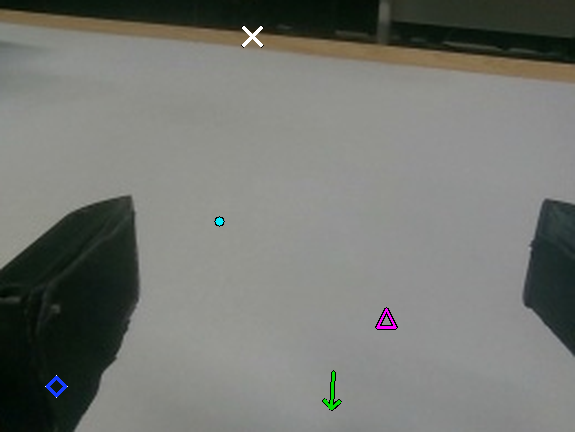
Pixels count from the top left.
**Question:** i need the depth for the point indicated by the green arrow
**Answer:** 18.4 centimetres

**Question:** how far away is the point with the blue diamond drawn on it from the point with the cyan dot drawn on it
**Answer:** 20.4 centimetres

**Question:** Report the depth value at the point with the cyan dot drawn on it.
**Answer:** 26.9 centimetres

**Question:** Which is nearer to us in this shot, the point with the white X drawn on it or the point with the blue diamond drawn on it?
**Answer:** The point with the blue diamond drawn on it

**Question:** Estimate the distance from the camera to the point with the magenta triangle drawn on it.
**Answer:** 21.6 centimetres

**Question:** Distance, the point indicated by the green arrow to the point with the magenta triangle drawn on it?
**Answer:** 5.0 centimetres

